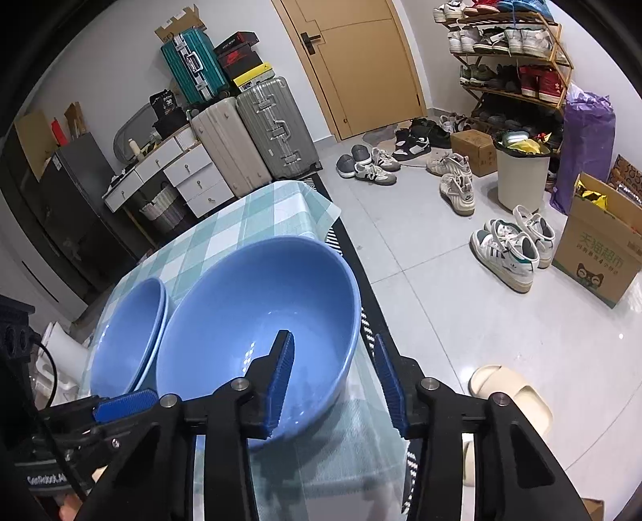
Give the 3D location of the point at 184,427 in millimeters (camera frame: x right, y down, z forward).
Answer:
(-48, 49, 57)

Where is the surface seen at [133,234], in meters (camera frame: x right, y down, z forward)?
(-1.934, -0.398, 1.761)

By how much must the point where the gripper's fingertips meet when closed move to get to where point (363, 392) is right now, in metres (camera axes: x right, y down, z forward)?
(0.027, 0.072, 0.079)

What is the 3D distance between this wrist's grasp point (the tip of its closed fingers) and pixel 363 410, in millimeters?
109

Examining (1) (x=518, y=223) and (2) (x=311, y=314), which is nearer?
(2) (x=311, y=314)

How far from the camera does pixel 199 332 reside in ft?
0.716

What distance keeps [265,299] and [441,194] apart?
119.1 centimetres

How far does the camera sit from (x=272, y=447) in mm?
188

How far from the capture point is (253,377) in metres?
0.082

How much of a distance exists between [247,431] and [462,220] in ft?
3.807

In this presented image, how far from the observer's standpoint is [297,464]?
0.171m

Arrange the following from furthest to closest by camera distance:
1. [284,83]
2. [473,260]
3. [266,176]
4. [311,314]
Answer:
[266,176], [284,83], [473,260], [311,314]

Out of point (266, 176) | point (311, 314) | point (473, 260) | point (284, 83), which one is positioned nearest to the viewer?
point (311, 314)

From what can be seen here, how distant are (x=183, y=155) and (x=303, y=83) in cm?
124.5

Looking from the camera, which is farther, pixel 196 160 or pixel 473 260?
pixel 196 160

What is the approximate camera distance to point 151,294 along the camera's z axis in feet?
0.897

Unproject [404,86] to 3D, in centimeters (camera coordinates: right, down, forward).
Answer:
(72.7, -193.6, 188.1)

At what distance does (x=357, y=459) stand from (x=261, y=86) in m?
1.902

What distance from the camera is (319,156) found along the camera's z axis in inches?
80.39

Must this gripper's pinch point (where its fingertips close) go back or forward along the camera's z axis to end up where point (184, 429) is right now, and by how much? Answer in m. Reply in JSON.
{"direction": "back", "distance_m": 0.073}

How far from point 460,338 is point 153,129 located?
2.405 meters

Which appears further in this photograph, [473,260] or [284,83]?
[284,83]

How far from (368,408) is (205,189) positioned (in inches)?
79.23

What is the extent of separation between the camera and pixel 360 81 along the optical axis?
1.800m

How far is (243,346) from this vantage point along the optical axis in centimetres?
23.9

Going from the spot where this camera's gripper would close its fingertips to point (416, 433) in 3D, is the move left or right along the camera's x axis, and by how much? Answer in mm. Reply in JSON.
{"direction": "right", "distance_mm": 25}

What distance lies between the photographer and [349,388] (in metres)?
0.210
